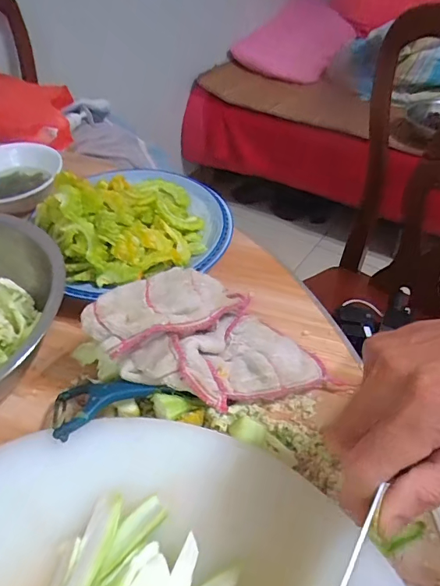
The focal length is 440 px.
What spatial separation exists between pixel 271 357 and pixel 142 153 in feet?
2.578

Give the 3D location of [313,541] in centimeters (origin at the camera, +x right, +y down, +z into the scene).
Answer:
(6.2, 16.6, 29.3)

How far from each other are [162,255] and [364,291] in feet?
2.021

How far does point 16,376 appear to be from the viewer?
42.0 centimetres

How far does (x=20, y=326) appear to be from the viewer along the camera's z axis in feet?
1.419

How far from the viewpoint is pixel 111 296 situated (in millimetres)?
383

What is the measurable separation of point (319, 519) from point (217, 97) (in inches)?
57.74

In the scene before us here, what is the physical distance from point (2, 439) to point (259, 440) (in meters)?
0.223

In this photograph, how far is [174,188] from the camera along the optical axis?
21.95 inches

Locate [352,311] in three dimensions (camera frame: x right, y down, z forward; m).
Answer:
(0.254, 0.035, 0.844)

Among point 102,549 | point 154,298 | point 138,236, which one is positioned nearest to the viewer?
point 102,549

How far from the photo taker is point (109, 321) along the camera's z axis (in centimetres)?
36.9

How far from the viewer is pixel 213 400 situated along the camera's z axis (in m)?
0.364

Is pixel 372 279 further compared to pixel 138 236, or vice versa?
pixel 372 279

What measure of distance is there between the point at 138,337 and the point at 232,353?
98mm

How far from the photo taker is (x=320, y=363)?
1.357 feet

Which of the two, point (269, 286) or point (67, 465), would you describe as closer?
point (67, 465)

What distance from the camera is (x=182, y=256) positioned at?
479 millimetres

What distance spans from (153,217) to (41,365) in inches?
7.78

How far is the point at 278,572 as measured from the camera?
28.6 centimetres

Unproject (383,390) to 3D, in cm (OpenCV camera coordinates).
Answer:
(8.3, 5.0, 22.5)

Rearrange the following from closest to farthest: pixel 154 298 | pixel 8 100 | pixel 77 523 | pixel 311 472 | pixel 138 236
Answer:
pixel 77 523
pixel 311 472
pixel 154 298
pixel 138 236
pixel 8 100

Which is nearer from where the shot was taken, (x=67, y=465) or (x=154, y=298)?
(x=67, y=465)
